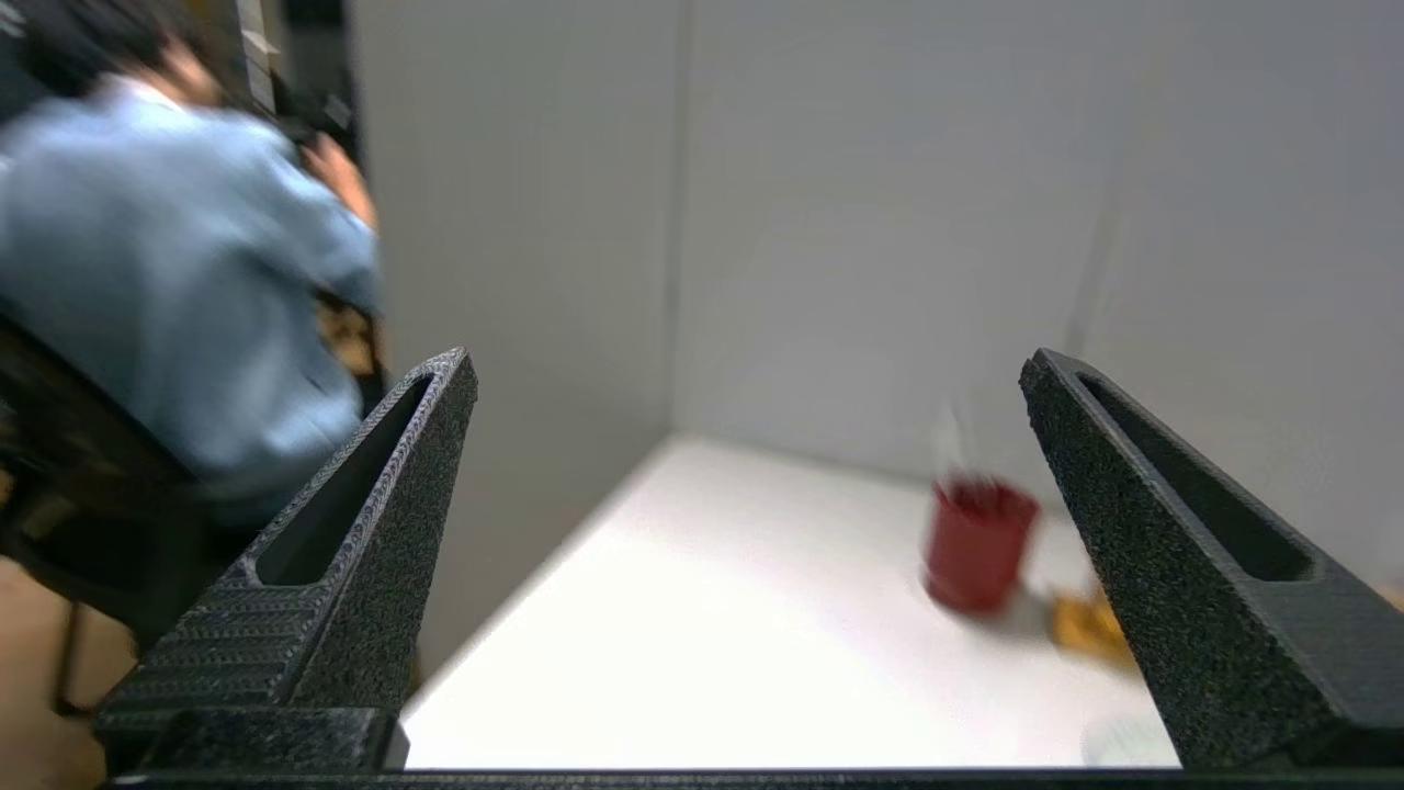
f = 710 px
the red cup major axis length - 11.1 cm
